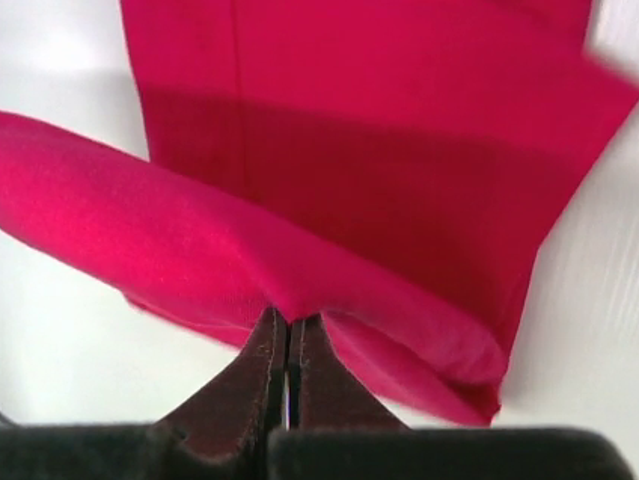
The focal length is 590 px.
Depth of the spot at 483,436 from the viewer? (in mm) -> approximately 33 mm
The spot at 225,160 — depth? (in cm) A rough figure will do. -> approximately 32 cm
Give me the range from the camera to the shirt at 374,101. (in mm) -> approximately 259 mm
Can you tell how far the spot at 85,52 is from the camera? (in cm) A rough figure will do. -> approximately 37 cm
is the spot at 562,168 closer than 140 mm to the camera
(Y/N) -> N
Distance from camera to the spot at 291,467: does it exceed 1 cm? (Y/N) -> Y
